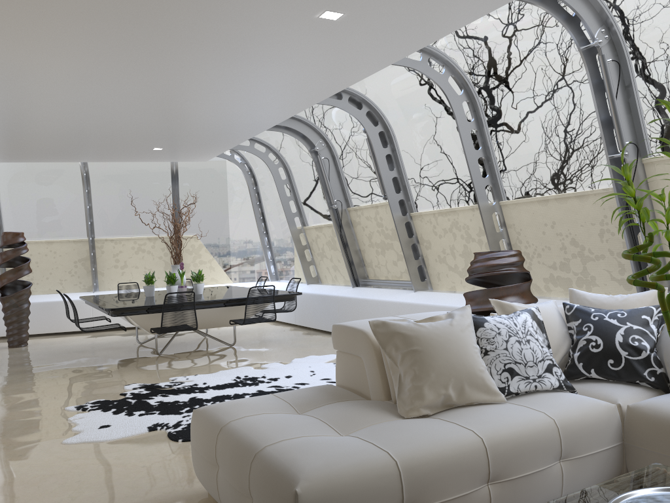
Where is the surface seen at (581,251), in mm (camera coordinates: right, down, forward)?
(2293, 3, 5400)

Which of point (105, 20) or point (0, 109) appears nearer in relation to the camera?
point (105, 20)

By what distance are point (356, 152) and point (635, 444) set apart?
5.82 meters

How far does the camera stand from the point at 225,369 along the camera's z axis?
662 centimetres

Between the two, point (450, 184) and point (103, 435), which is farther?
point (450, 184)

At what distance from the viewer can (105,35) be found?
413cm

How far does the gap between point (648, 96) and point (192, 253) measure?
8.70 metres

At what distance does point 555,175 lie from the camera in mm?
5435

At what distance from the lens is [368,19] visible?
13.3 feet

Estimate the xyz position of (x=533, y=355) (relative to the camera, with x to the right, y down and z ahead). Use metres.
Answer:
(1.07, 0.56, 3.14)

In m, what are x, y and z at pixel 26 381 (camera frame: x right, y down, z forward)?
(-3.44, 1.45, 6.47)

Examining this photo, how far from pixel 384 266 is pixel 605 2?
184 inches

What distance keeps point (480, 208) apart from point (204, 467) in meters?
4.00

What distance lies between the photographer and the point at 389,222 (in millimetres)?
7846

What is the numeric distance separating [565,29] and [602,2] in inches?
15.6

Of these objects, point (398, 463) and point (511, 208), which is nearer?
point (398, 463)

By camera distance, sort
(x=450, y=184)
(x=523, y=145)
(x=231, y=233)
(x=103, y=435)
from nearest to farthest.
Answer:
(x=103, y=435) < (x=523, y=145) < (x=450, y=184) < (x=231, y=233)

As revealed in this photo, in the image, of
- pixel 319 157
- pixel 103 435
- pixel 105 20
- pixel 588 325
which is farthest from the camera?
pixel 319 157

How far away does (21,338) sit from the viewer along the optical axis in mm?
9154

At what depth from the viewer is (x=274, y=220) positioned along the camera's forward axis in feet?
36.7

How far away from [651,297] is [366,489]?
7.96 ft

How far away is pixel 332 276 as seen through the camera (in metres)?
9.80

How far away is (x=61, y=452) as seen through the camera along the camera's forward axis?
13.1 ft
